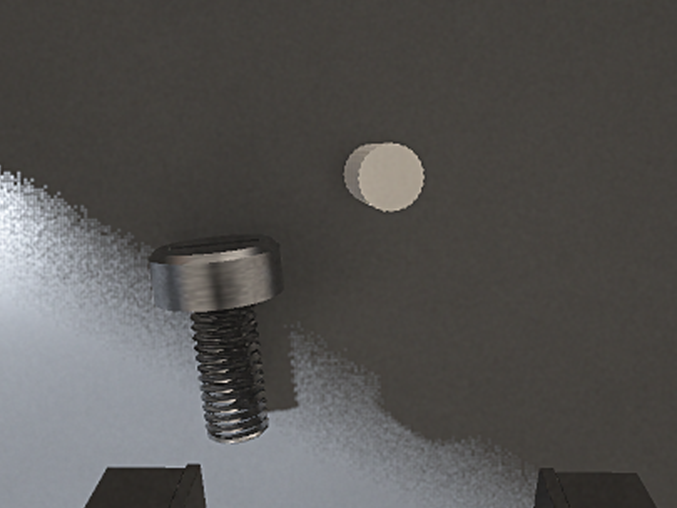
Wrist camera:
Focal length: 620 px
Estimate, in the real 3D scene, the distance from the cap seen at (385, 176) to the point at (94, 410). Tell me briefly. 4.8 in or so.
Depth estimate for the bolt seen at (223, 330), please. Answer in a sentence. It's about 7.1 in away.
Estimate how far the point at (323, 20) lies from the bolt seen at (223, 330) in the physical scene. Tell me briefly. Estimated: 3.9 in.
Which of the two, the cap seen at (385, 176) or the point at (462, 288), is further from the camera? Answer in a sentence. My answer is the point at (462, 288).
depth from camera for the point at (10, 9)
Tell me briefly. Around 7.2 in.
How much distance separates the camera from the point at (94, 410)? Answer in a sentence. The depth is 8.1 in.
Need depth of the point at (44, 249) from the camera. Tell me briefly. Close to 7.7 in.
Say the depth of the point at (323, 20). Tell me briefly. Roughly 7.7 in.
